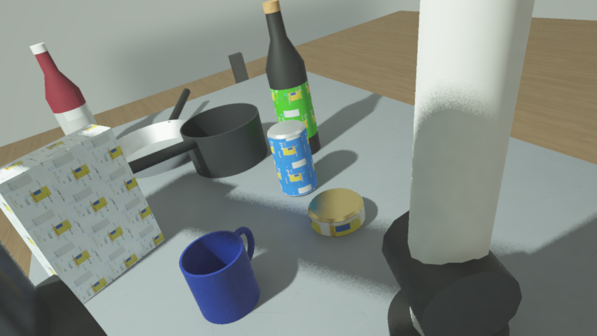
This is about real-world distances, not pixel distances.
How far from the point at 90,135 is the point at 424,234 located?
46.7 centimetres

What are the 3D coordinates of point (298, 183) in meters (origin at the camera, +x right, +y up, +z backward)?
(0.001, -0.026, -0.676)

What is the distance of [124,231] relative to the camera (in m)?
0.602

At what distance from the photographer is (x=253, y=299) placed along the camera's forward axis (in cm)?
49.7

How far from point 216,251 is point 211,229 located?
0.461 feet

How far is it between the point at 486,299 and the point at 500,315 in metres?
0.029

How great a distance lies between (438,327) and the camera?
0.326 m

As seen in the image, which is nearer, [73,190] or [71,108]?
[73,190]

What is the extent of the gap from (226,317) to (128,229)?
233 millimetres

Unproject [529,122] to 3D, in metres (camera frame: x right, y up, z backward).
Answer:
(1.491, 0.295, -2.542)

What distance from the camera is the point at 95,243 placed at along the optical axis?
56.9cm

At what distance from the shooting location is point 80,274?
1.831 ft

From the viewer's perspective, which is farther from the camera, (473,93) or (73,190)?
(73,190)

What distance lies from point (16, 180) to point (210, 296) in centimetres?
27.5

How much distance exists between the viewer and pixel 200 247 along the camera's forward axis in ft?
1.683

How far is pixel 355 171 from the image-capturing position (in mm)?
727

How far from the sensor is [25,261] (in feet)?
7.700

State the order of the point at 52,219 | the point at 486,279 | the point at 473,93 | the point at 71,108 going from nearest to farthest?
the point at 473,93, the point at 486,279, the point at 52,219, the point at 71,108

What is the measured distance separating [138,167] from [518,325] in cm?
59.0

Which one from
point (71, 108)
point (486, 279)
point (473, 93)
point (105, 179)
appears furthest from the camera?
point (71, 108)

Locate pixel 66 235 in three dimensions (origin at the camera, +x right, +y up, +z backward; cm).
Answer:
(-31.5, -9.1, -53.4)

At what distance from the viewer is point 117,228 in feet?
1.944
